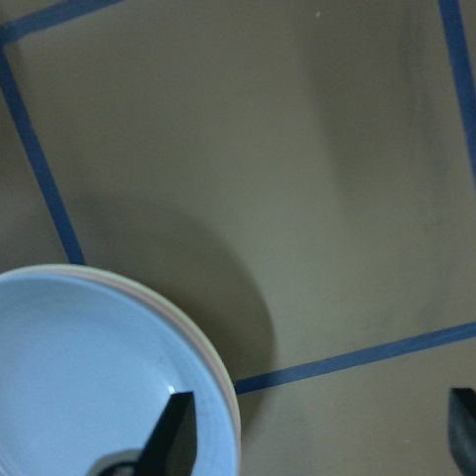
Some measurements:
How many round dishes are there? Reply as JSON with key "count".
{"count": 1}

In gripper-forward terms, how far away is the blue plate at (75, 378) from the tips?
about 12.7 cm

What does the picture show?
A pale blue round dish sits on a beige surface crossed by dark blue lines, with dark gripper tips at the bottom edge.

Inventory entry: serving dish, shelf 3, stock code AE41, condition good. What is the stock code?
The stock code is AE41.

